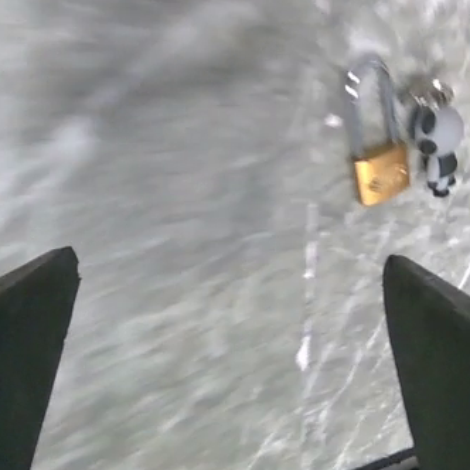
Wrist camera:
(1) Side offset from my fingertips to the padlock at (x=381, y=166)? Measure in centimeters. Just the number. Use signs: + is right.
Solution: +7.0
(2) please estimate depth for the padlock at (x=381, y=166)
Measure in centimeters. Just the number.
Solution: 28.2
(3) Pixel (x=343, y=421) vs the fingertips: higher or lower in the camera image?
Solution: lower
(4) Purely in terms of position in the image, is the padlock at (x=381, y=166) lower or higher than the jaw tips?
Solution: higher
